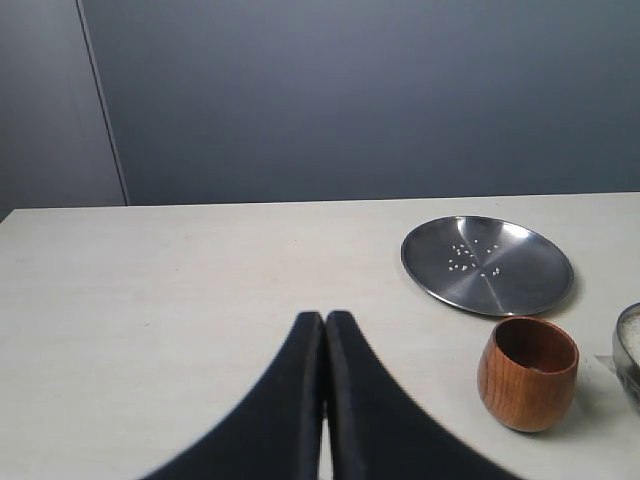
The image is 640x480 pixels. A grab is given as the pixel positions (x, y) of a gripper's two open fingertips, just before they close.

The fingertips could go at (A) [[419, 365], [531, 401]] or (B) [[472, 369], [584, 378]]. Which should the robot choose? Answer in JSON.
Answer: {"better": "B", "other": "finger_hits_object"}

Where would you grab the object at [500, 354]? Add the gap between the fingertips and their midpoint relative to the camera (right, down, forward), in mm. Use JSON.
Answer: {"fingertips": [[472, 350], [587, 392]], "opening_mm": 90, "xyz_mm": [174, 128, 415]}

